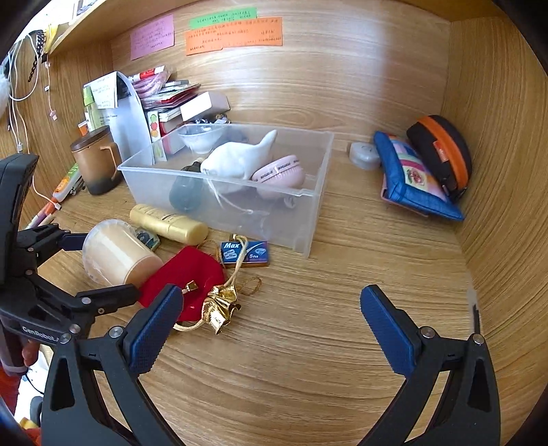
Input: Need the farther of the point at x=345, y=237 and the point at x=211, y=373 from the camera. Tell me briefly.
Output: The point at x=345, y=237 is further.
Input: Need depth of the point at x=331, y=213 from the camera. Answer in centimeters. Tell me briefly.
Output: The point at x=331, y=213 sits about 26.1 cm away.
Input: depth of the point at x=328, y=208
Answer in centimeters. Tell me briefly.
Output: That's 26.8 cm.
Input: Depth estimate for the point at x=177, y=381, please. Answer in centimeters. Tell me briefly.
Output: The depth is 12.1 cm.
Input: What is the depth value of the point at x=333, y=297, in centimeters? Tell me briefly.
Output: Looks like 17.8 cm.
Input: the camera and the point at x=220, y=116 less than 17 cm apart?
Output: no
